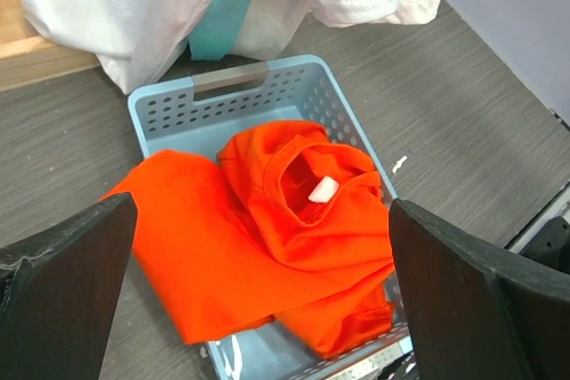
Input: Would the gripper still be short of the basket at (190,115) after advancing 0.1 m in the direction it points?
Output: Yes.
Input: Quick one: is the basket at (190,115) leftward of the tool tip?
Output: Yes.
